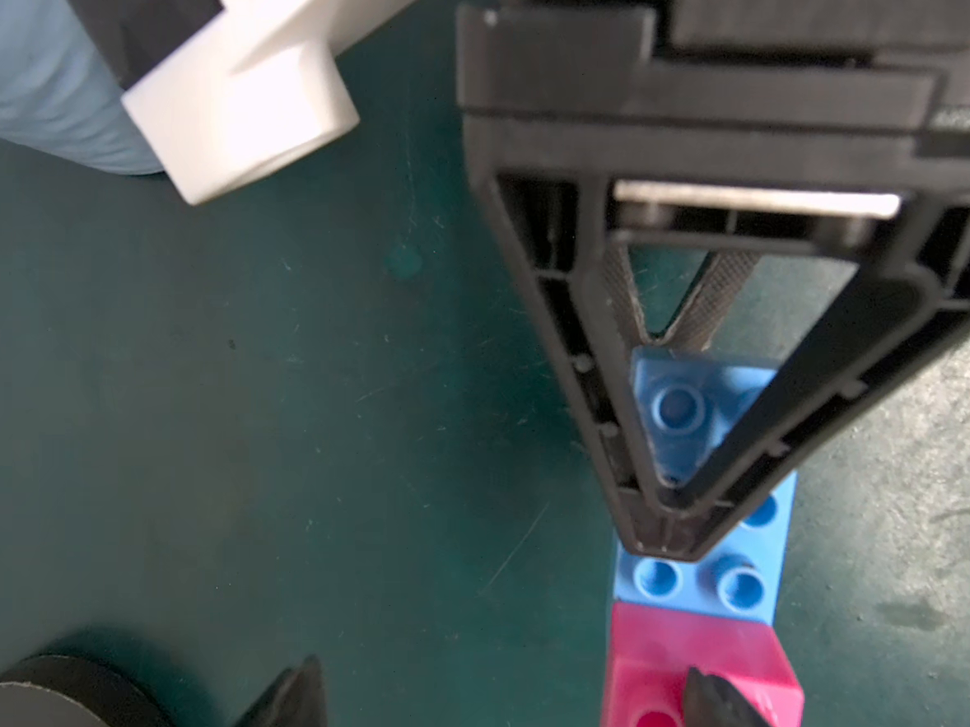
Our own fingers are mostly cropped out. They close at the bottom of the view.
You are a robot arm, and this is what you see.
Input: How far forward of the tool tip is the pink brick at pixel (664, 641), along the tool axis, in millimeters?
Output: 9 mm
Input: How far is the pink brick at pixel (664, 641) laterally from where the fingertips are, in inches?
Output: Right 1.1 in
